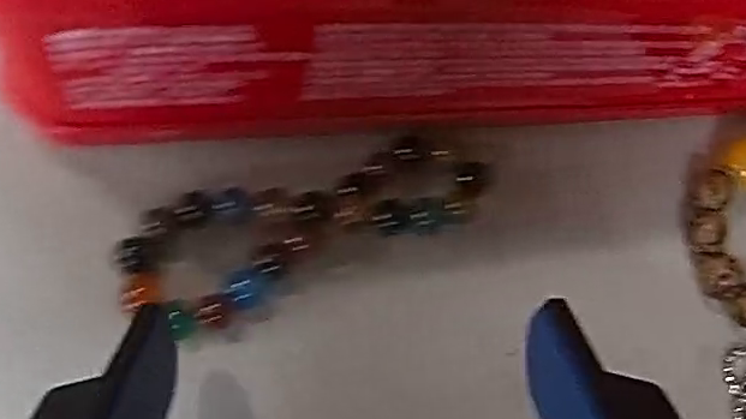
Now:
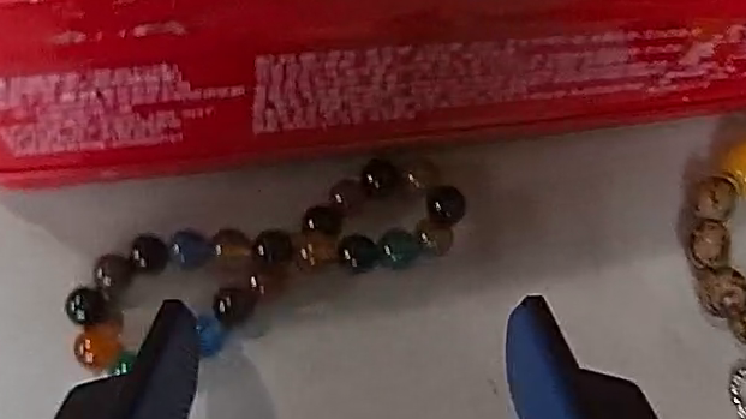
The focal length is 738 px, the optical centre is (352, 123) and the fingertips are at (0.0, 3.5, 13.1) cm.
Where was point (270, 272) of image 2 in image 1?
[310, 231]
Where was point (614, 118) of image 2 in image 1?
[625, 110]
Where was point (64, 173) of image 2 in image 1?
[123, 130]
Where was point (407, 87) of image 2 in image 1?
[445, 64]
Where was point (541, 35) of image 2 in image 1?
[565, 23]
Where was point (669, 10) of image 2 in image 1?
[680, 7]
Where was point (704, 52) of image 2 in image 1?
[710, 51]
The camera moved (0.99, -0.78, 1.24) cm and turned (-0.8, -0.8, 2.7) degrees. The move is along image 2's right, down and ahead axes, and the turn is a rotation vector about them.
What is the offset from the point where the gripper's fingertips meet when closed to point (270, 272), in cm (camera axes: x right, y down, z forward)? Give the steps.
Match in image 1: (310, 231)
Lens distortion: small
Corrected for the turn = (310, 231) rotated by (0.8, 0.8, -2.7) degrees = (325, 222)
Shift in x = 325 − 270 = 55 px
Pixels from centre = 325 − 352 = -27 px
Depth = (focal length × move right − pixels from centre × move ahead) / shift = (738 × 0.99 − (-27) × 1.24) / 55 = (730.62 − (-33.48)) / 55 = 764.1 / 55 = 13.9 cm
Right of the camera = (x − centre x) × depth / focal length = (270 − 352) × 13.9 / 738 = -1.5 cm
Down from the camera = (y − centre y) × depth / focal length = (272 − 123) × 13.9 / 738 = 2.8 cm
Offset = (right, down, depth) − fingertips = (-1.5, 2.8, 13.9) − (0.0, 3.5, 13.1) = (-1.5, -0.7, 0.8) cm
If I closed now, would that point be between the fingertips? maybe
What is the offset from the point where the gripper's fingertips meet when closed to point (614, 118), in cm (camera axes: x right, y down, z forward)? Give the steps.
Match in image 1: (625, 110)
Lens distortion: small
Corrected for the turn = (625, 110) rotated by (0.8, 0.8, -2.7) degrees = (636, 86)
Shift in y = 86 − 118 = -32 px
Pixels from centre = 86 − 123 = -37 px
Depth = (focal length × move down − pixels from centre × move ahead) / shift = (738 × (-0.78) − (-37) × 1.24) / (-32) = (-575.64 − (-45.88)) / (-32) = -529.76 / (-32) = 16.6 cm
Right of the camera ≈ 6.1 cm
Down from the camera ≈ -0.1 cm
Offset = (right, down, depth) − fingertips = (6.1, -0.1, 16.6) − (0.0, 3.5, 13.1) = (6.1, -3.6, 3.5) cm
If I closed now, would that point be between the fingertips? no
